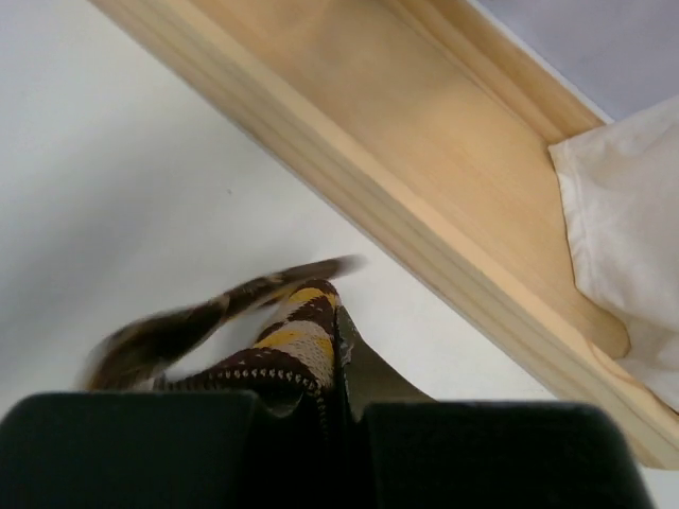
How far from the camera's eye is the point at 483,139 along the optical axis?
15.19 inches

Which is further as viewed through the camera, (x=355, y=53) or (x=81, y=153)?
(x=355, y=53)

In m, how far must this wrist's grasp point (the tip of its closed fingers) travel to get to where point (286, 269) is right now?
0.131

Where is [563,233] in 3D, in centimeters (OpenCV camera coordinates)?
(20.6, -2.2, 37.8)

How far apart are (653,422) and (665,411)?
0.44 inches

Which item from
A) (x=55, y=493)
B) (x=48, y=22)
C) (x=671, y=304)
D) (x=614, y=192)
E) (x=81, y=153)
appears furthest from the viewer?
(x=614, y=192)

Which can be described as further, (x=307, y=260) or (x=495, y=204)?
(x=495, y=204)

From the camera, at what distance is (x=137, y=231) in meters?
0.250

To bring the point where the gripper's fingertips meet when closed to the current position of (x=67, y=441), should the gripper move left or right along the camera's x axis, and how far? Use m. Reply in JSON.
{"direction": "left", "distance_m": 0.017}

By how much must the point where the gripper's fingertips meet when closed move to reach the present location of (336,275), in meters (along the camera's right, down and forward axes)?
(0.002, -0.008, 0.137)

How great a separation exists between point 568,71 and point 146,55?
477mm

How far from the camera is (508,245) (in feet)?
1.144

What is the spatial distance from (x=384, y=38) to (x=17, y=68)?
0.954ft

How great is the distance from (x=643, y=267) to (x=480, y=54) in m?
0.239

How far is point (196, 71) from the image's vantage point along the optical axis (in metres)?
0.286

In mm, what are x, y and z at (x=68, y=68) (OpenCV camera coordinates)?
(-180, -126, 273)

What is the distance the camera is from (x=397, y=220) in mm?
278

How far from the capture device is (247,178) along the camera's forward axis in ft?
0.951

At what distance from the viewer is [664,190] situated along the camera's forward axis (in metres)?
0.327

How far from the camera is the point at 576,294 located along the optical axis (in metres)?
0.357

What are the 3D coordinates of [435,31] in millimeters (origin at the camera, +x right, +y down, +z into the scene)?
(93, -221, 401)

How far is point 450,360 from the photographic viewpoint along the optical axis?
11.53 inches

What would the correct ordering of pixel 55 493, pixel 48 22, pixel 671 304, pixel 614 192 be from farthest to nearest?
1. pixel 614 192
2. pixel 671 304
3. pixel 48 22
4. pixel 55 493

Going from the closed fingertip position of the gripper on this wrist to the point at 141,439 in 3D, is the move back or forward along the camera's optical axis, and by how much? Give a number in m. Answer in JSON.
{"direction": "back", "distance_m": 0.117}

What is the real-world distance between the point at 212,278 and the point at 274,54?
0.640ft

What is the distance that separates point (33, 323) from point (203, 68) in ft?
0.616

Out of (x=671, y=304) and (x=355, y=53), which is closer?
(x=671, y=304)
